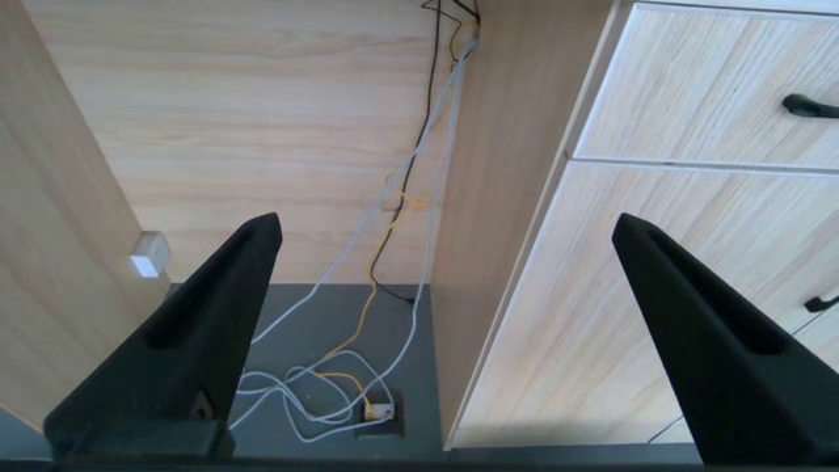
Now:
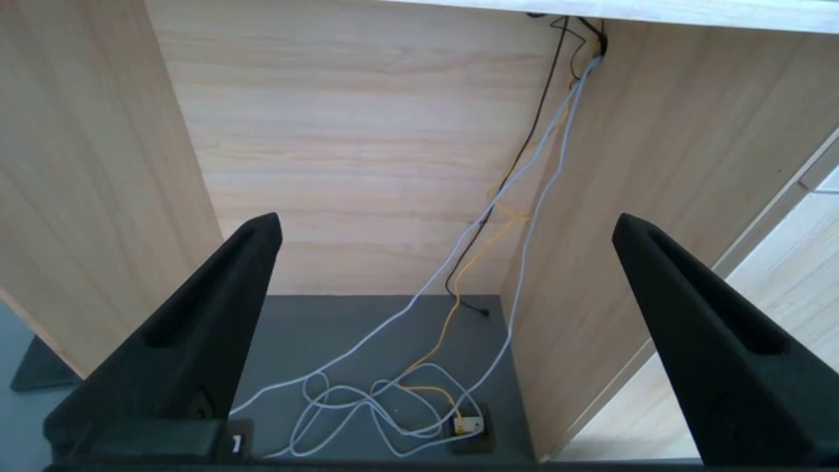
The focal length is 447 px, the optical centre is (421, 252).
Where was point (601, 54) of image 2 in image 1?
[476, 36]
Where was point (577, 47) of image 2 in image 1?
[455, 29]
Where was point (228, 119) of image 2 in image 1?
[122, 104]
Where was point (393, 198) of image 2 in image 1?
[303, 185]
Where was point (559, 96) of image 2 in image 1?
[443, 79]
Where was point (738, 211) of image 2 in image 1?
[535, 184]
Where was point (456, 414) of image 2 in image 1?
[365, 401]
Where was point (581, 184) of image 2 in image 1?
[467, 168]
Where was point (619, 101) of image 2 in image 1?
[486, 82]
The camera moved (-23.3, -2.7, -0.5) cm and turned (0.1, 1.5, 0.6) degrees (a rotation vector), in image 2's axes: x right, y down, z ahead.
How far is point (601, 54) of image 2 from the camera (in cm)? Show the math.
In image 1: (476, 36)
Lens distortion: small
Without the rotation = (476, 36) rotated by (-0.1, -1.5, -0.6) degrees = (462, 37)
Disparity in x = 462 − 601 = -139 px
Pixels from centre = 462 − 421 = 41 px
Depth = (focal length × move right − pixels from centre × move ahead) / disparity = (447 × (-23.3) − 41 × (-0.5)) / (-139) = (-10415.1 − (-20.5)) / (-139) = -10394.6 / (-139) = 74.8 cm
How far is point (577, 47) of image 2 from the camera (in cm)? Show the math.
In image 1: (455, 29)
Lens distortion: small
Without the rotation = (455, 29) rotated by (-0.1, -1.5, -0.6) degrees = (441, 30)
Disparity in x = 441 − 577 = -136 px
Pixels from centre = 441 − 421 = 20 px
Depth = (focal length × move right − pixels from centre × move ahead) / disparity = (447 × (-23.3) − 20 × (-0.5)) / (-136) = (-10415.1 − (-10)) / (-136) = -10405.1 / (-136) = 76.5 cm
